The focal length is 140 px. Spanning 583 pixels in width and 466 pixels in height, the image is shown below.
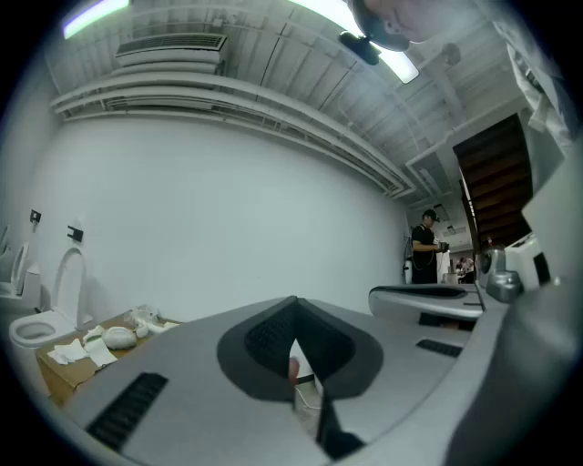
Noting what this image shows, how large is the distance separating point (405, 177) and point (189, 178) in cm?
273.5

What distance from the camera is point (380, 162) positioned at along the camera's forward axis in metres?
1.55

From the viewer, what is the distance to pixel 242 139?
4.046 ft

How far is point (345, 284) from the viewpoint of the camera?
4.387 feet

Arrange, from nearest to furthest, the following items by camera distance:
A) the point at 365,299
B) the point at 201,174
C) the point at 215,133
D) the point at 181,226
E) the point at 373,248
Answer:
the point at 181,226, the point at 201,174, the point at 215,133, the point at 365,299, the point at 373,248

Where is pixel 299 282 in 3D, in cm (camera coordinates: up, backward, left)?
(-43.2, -113.8, -5.8)

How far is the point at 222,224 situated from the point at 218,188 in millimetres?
313

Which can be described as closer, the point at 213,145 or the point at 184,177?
the point at 184,177

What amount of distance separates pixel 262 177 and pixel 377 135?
1619 mm

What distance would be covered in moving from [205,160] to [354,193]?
1.79m

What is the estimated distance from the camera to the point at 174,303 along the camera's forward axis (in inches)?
28.22

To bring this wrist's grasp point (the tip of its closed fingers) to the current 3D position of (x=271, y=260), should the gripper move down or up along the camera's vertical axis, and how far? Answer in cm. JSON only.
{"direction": "down", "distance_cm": 17.5}

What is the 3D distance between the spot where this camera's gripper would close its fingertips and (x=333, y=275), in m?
1.31

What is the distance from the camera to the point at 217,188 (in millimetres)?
1028

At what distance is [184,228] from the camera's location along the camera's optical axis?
33.99 inches

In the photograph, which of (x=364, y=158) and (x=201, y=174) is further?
(x=364, y=158)

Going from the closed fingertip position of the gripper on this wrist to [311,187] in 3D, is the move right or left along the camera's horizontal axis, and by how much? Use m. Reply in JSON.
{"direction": "right", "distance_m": 0.205}

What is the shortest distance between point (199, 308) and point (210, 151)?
1.33 meters

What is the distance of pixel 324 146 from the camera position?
1514 mm

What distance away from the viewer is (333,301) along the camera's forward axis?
1.23 meters

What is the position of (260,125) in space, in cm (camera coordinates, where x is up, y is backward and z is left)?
(117.4, -125.6, 34.3)

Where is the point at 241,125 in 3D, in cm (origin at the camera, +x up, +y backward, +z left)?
(113.7, -118.6, 53.4)

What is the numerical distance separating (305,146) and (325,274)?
60.82 inches

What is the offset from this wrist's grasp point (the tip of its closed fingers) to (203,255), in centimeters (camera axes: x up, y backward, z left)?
(-11.2, -77.5, 64.9)

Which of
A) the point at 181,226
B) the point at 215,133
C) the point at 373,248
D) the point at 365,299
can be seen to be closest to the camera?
the point at 181,226

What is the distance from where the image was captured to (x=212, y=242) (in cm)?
93.2

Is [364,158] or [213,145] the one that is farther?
[364,158]
